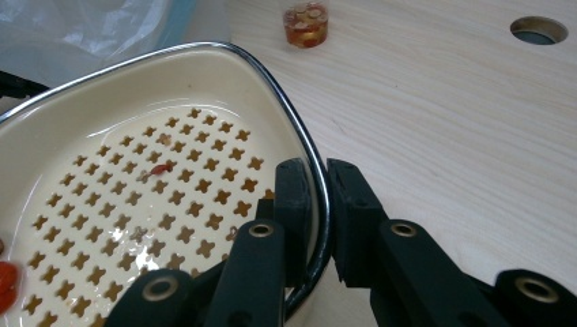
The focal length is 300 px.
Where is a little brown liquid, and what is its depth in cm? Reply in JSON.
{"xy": [305, 18], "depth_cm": 31.3}
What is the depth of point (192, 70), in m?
0.151
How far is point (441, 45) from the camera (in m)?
0.313
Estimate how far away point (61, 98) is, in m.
0.133
